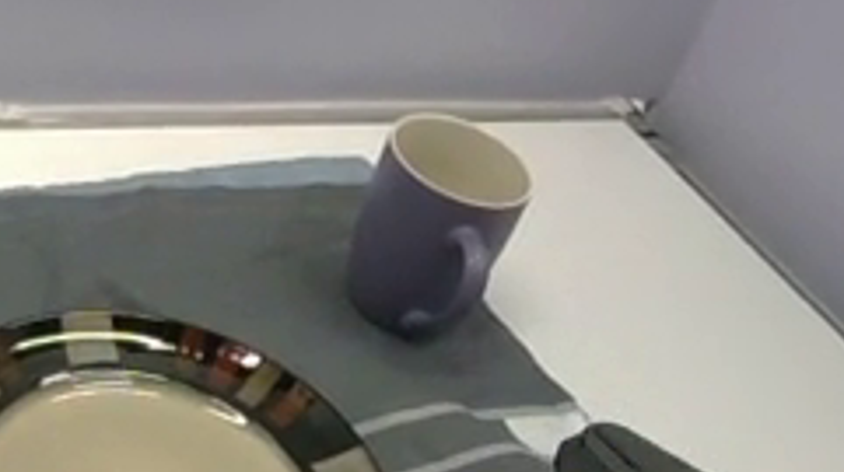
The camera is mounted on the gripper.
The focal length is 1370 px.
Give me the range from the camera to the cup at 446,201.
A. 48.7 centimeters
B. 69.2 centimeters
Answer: B.
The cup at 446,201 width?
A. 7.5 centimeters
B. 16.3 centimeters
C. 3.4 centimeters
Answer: A.
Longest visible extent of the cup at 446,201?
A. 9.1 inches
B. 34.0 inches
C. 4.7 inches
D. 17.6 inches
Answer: C.
